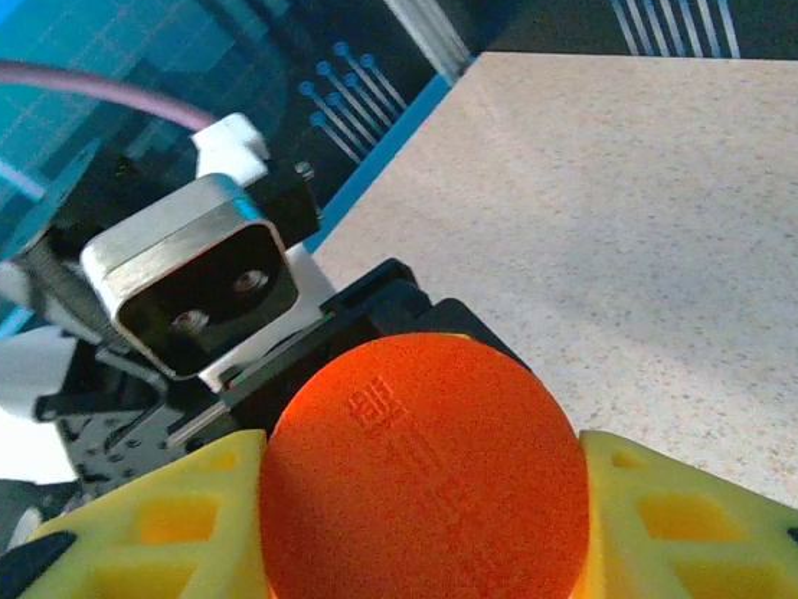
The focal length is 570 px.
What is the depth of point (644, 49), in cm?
58.6
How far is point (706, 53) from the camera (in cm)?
53.4
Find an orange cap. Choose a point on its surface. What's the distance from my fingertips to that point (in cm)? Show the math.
Where the fingertips would meet: pixel (428, 468), depth ≈ 9.3 cm
Orange cap: pixel (425, 470), depth ≈ 7.6 cm
Ahead = object depth - fingertip depth = 7.6 - 9.3 = -1.7 cm
Right of the fingertips ≈ -0.1 cm
Down from the fingertips ≈ -0.6 cm
Total distance = √(ahead² + right² + down²) = √((-1.7)² + (-0.1)² + (-0.6)²) = 1.8 cm
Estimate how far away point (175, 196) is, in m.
0.137
